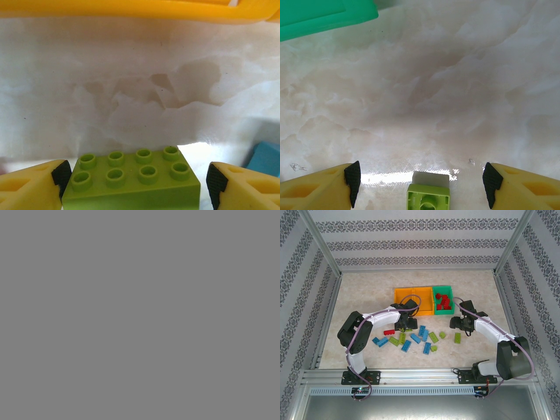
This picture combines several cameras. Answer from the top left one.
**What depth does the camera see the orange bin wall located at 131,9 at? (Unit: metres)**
0.082 metres

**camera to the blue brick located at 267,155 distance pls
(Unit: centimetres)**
10.2 centimetres

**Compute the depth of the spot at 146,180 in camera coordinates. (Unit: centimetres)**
8.2 centimetres

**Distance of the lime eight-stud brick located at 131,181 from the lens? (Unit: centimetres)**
8.5 centimetres

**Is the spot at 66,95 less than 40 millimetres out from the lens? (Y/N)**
N

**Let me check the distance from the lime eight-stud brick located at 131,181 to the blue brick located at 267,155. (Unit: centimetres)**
8.3 centimetres

